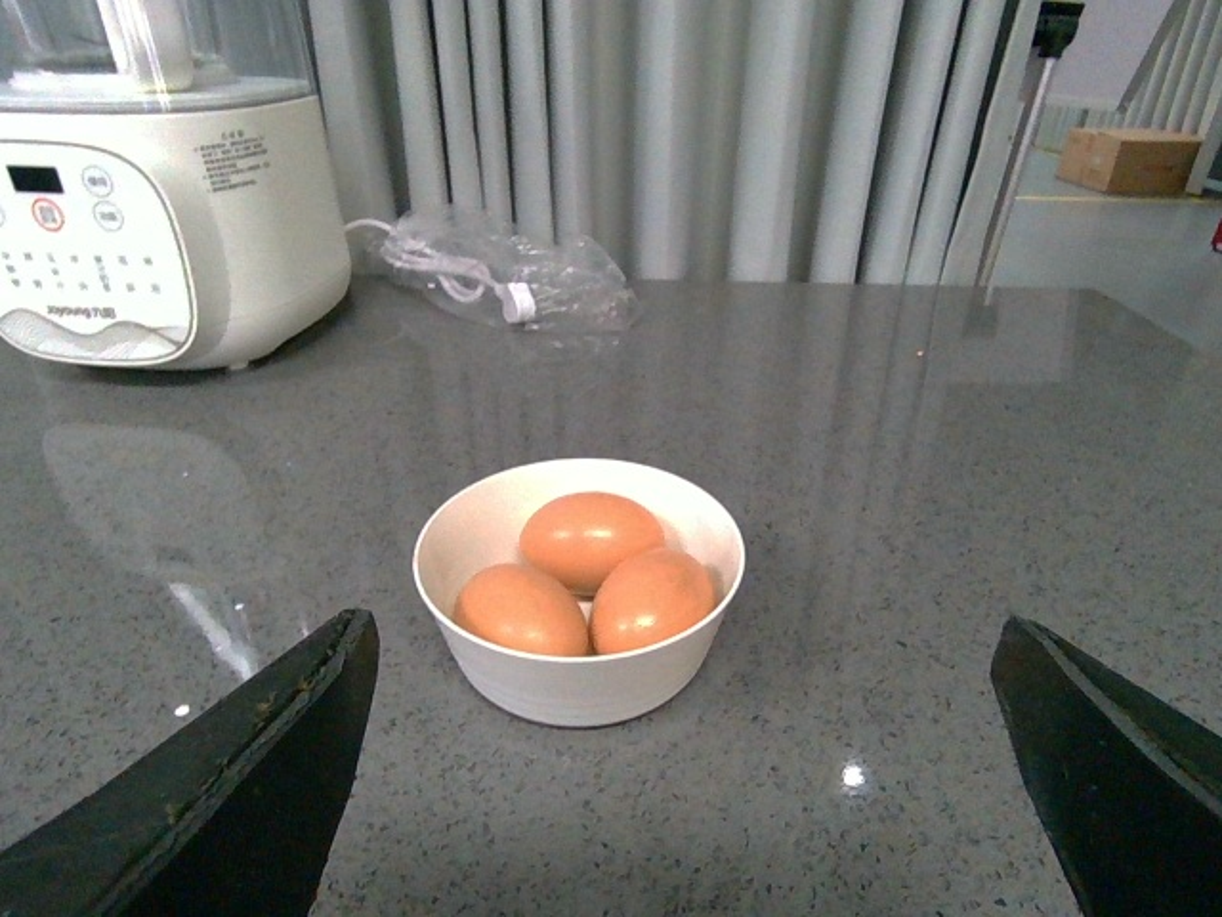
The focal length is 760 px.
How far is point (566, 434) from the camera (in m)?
0.453
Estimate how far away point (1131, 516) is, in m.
0.380
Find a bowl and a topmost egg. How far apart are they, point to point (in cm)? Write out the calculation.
Bowl: at (468, 535), depth ~ 29.8 cm
Topmost egg: at (579, 535), depth ~ 29.3 cm
Offset in the image plane ~ 4.4 cm
Depth offset = 29.8 - 29.3 = 0.5 cm
Straight-line distance = sqrt(offset in the image plane**2 + depth offset**2) = sqrt(4.4**2 + 0.5**2) = 4.4 cm
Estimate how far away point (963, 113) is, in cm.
64.3
